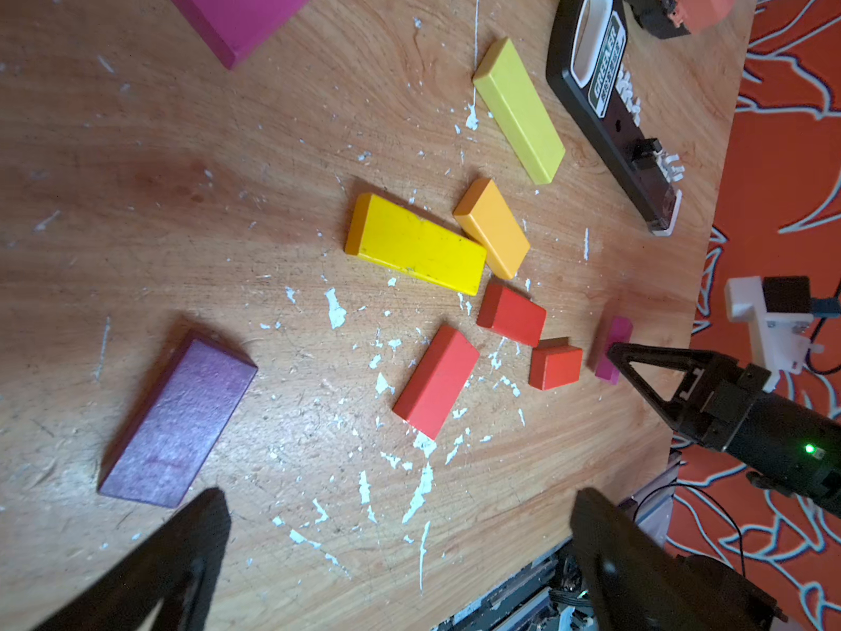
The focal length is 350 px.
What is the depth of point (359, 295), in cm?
18.9
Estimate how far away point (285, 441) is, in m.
0.176
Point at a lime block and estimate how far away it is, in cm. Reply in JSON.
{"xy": [519, 110], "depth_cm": 22.3}
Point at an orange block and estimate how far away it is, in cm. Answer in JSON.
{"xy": [491, 227], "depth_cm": 22.3}
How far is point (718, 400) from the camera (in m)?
0.282
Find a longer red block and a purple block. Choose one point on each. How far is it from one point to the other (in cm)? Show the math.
Longer red block: pixel (436, 383), depth ≈ 21.4 cm
Purple block: pixel (178, 418), depth ≈ 13.4 cm
Difference in the image plane ≈ 10.6 cm
Depth difference = 21.4 - 13.4 = 8.0 cm
Straight-line distance = √(difference in the image plane² + depth difference²) = √(10.6² + 8.0²) = 13.3 cm
